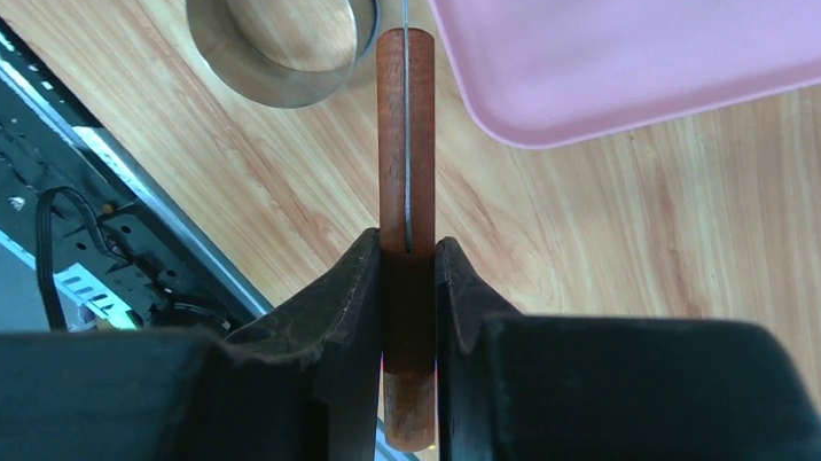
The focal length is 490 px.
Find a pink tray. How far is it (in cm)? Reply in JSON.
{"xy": [630, 18], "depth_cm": 20.4}
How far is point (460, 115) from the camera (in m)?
0.240
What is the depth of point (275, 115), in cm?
24.9
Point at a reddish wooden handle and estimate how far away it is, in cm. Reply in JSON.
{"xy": [406, 266], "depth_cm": 11.6}
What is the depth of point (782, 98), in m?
0.221
